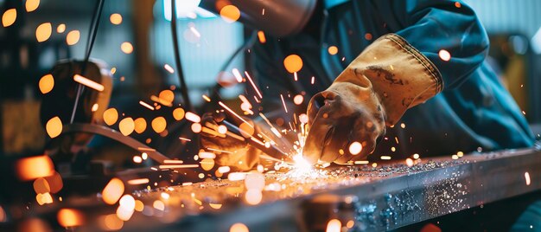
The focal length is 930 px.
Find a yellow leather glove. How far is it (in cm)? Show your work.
Location: (369, 99)
Endpoints: (305, 157), (419, 53)
Apparent size = √((419 − 305)² + (157 − 53)²) = 154 px
Real size ≈ 26.5 cm
Distance = focal length × real size ÷ apparent size = 930 × 26.5 ÷ 154 = 160.0 cm
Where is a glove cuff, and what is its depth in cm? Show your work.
Location: (394, 75)
Endpoints: (353, 61), (440, 91)
Apparent size = √((440 − 353)² + (91 − 61)²) = 92 px
Real size ≈ 16.3 cm
Distance = focal length × real size ÷ apparent size = 930 × 16.3 ÷ 92 = 164.8 cm
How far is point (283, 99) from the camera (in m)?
2.202
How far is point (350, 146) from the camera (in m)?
1.579
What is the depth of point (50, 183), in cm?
198.0
